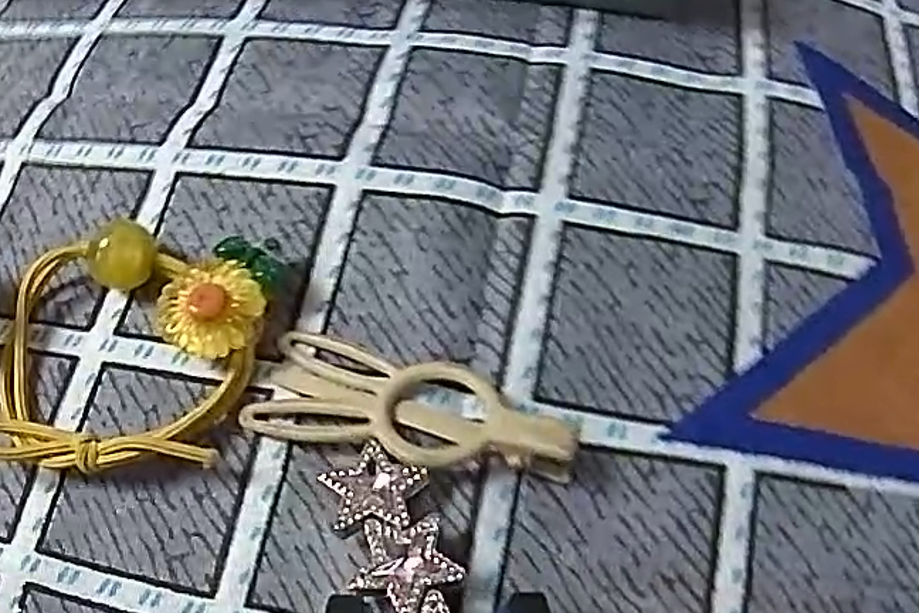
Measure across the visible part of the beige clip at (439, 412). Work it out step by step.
True size ~ 5.5 cm
Edges: (257, 378), (576, 439)
Size in pixels = sqrt((576 - 257)**2 + (439 - 378)**2) = 325 px
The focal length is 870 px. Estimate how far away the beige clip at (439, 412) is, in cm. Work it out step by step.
Distance = focal length * true size / size in pixels = 870 * 5.5 / 325 = 14.7 cm
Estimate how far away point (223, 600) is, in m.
0.134
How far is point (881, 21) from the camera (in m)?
0.182
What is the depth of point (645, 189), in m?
0.162
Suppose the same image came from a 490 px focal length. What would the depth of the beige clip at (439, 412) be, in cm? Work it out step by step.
Distance = focal length * true size / size in pixels = 490 * 5.5 / 325 = 8.3 cm
